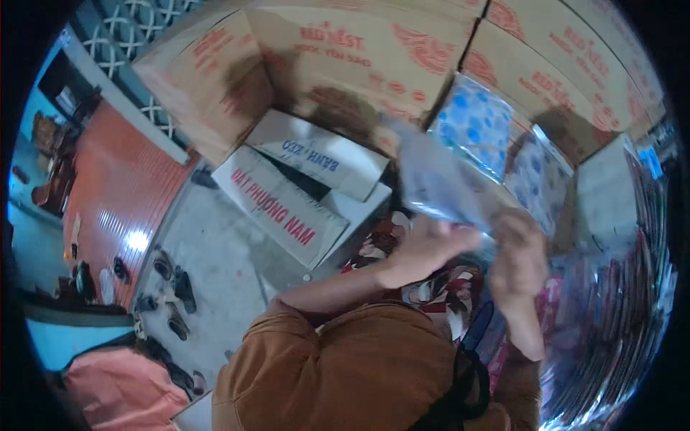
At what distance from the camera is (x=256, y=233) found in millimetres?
1062

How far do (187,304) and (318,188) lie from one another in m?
1.034

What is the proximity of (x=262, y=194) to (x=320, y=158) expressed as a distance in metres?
0.214

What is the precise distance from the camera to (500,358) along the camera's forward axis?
0.252 m

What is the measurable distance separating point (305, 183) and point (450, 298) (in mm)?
548

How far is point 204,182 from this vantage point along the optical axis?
116.1 cm

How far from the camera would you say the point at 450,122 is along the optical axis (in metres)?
0.431

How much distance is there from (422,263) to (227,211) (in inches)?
46.46

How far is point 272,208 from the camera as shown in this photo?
629 millimetres

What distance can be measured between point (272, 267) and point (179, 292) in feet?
2.060

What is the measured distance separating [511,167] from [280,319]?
57.5 centimetres

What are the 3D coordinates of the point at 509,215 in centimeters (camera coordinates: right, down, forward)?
(15.5, 0.1, 17.2)

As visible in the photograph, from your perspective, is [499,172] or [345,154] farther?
[345,154]

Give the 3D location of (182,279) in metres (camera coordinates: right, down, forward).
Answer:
(-0.956, 0.379, 0.964)

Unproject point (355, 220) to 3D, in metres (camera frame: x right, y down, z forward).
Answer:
(0.020, 0.017, 0.609)

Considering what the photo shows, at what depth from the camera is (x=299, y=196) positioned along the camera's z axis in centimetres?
64.9

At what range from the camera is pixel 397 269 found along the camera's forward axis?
0.737 ft

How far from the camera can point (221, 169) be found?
65.5cm

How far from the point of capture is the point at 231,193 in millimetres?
633
